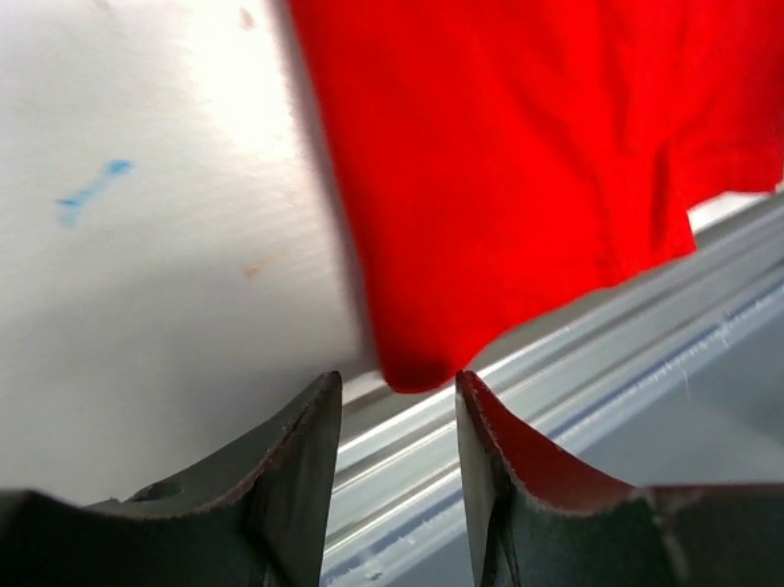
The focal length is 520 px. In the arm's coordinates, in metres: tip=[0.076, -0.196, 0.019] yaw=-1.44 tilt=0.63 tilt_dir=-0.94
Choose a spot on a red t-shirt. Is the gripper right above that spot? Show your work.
Red t-shirt: pixel (530, 120)
Where the gripper would land: (387, 363)
Error right in the picture ~ 0.047 m
Error up in the picture ~ 0.064 m
Picture right, in the arm's axes = (cos(yaw), sin(yaw)) = (cos(-1.44), sin(-1.44)) = (0.130, -0.991)
Picture up, in the arm's axes = (-sin(yaw), cos(yaw)) = (0.991, 0.130)
Move = error right * picture right + error up * picture up = 0.047 * (0.130, -0.991) + 0.064 * (0.991, 0.130) = (0.070, -0.038) m
Target = tip + move = (0.076, -0.196) + (0.070, -0.038) = (0.146, -0.234) m
Distance to move = sqrt(0.070**2 + (-0.038)**2) = 0.080 m
Lined up (within 0.02 m)? 0.080 >= 0.02, so no
